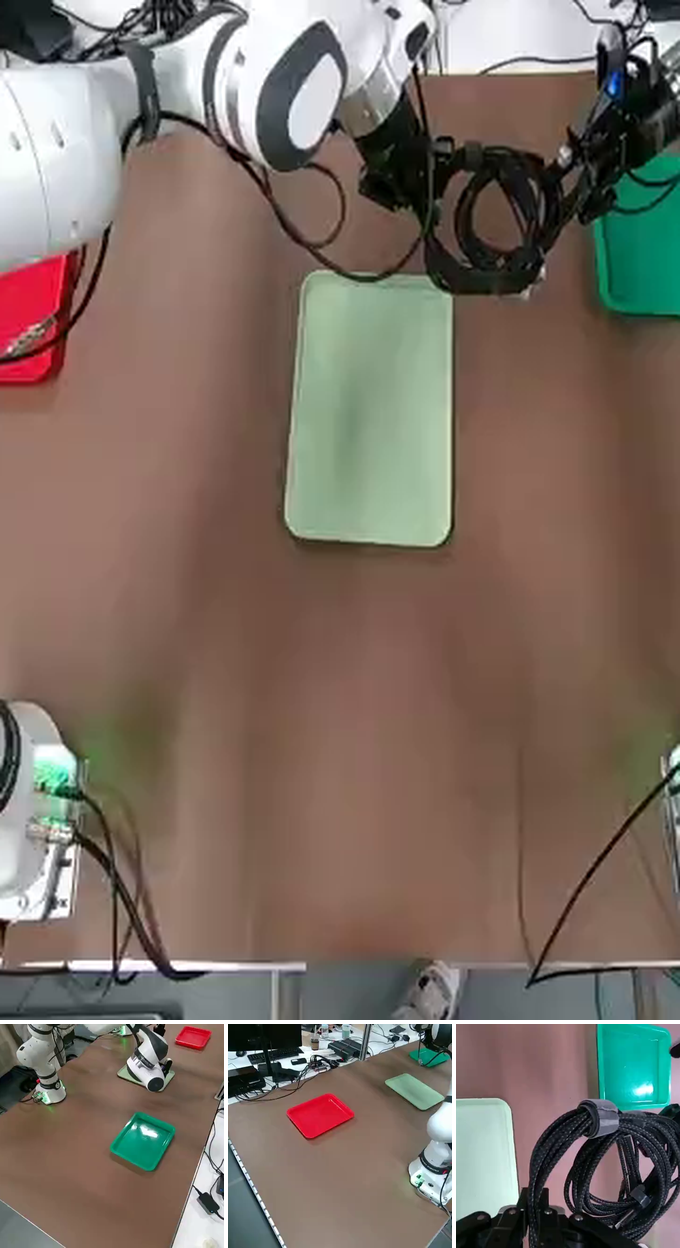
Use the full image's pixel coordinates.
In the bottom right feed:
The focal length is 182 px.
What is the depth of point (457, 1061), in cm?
35.5
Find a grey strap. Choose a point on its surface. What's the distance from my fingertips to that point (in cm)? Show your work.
Where the fingertips would meet: at (536, 1197), depth ≈ 15.6 cm
Grey strap: at (603, 1116), depth ≈ 13.0 cm
Forward = object depth - fingertip depth = 13.0 - 15.6 = -2.6 cm
Right of the fingertips ≈ 5.0 cm
Down from the fingertips ≈ -6.7 cm
Straight-line distance = sqrt(forward^2 + right^2 + down^2) = sqrt((-2.6)^2 + 5.0^2 + (-6.7)^2) = 8.8 cm
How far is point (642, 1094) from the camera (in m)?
0.552
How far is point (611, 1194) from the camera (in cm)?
54.4
